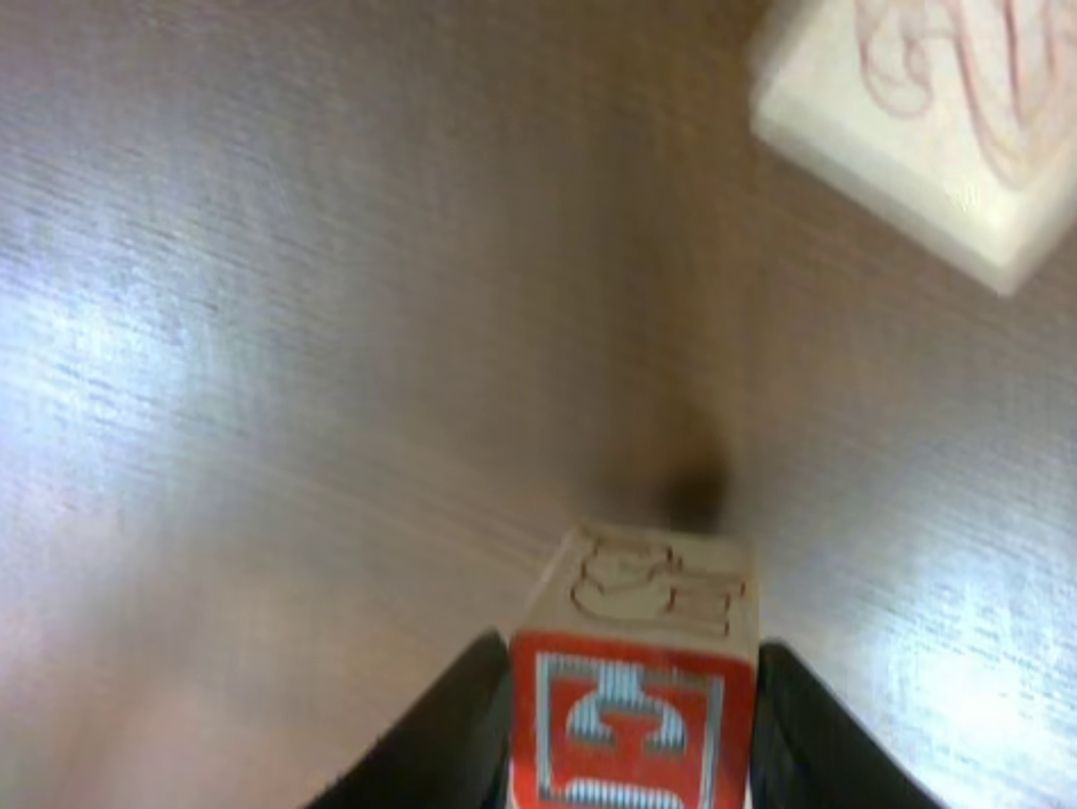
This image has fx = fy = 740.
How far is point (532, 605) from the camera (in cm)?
8.9
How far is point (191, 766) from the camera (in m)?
0.180
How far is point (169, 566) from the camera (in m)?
0.152
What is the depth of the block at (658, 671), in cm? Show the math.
True size ≈ 2.7 cm
Opposite edges: (514, 671), (753, 671)
Size in the image = 753 - 514 = 239 px
Distance = focal length × true size / size in the image = 740 × 2.7 / 239 = 8.4 cm
